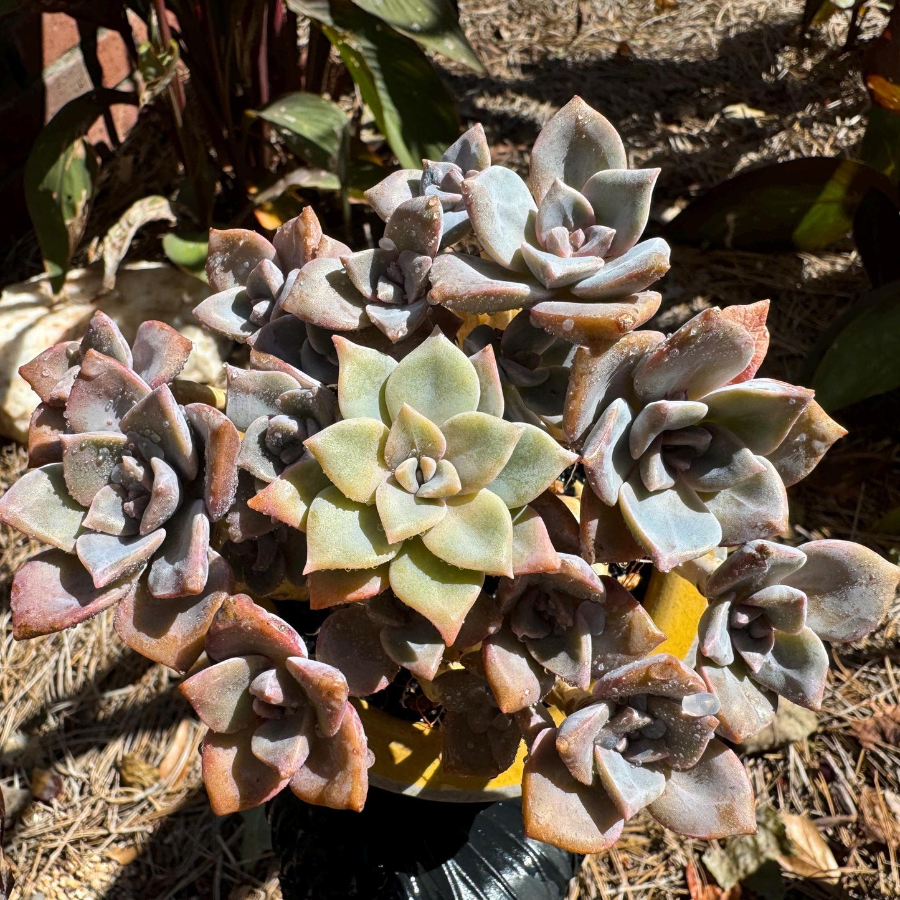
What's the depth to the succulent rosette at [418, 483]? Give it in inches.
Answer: approx. 12.9 inches
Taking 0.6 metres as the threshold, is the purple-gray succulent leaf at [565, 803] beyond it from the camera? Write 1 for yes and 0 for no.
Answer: 0
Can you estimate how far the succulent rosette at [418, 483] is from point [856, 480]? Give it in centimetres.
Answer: approx. 44.9 centimetres
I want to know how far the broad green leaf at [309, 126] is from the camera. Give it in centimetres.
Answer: approx. 69.5 centimetres
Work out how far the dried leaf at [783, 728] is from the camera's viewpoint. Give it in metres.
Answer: approx. 0.615 metres
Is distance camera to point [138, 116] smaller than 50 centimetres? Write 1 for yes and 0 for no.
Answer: 0
